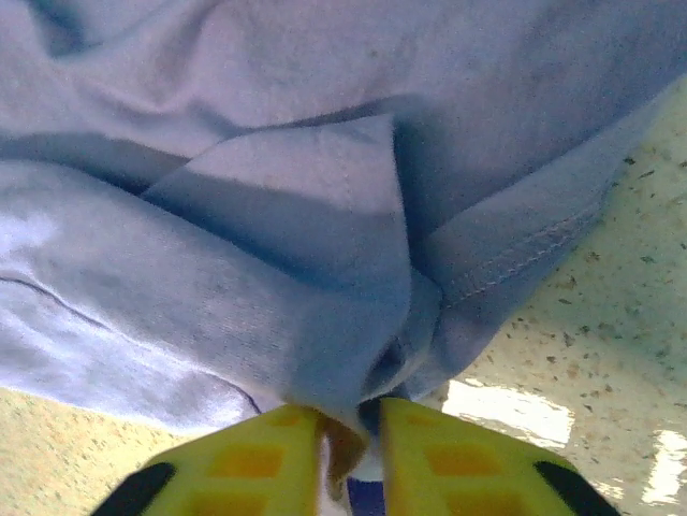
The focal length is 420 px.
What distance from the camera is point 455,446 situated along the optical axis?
70mm

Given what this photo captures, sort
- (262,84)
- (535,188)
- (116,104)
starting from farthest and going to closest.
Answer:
(116,104), (262,84), (535,188)

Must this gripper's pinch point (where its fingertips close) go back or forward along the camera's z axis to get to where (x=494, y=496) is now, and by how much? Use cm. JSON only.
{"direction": "back", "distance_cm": 3.5}

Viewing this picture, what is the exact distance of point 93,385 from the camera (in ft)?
0.567

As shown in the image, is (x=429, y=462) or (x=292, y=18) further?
(x=292, y=18)

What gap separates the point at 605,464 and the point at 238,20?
6.41 inches

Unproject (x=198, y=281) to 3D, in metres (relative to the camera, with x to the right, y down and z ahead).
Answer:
(-0.043, 0.005, 0.121)

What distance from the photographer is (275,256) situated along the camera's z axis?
0.125m

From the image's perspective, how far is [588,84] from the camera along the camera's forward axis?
0.097 metres

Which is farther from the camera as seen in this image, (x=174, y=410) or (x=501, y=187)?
(x=174, y=410)

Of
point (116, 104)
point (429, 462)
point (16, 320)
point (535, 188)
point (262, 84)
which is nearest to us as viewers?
point (429, 462)

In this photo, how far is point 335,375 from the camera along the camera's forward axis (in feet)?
0.314

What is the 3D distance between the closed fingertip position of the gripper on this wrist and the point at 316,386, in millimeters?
10

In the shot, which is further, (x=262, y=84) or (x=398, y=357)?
(x=262, y=84)

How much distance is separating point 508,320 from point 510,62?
0.067 m

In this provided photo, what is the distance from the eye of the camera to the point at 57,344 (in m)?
0.171

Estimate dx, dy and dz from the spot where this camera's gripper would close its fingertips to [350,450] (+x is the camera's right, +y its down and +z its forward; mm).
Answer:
(0, 8, 1)

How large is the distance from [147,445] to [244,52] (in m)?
0.184

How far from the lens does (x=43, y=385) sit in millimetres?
185

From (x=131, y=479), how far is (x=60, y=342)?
0.139 metres

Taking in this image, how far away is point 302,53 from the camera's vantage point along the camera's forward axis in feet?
0.398

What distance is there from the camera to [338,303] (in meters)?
0.108

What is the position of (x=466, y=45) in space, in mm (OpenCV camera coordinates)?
(30, -54, 104)

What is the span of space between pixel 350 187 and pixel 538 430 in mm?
86

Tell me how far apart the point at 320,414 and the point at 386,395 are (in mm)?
27

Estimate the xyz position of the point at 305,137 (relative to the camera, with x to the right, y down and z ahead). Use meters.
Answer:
(-0.011, -0.035, 0.119)

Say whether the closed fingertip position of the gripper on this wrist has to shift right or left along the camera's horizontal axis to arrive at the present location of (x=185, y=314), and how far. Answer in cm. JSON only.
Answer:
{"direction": "left", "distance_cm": 4.8}
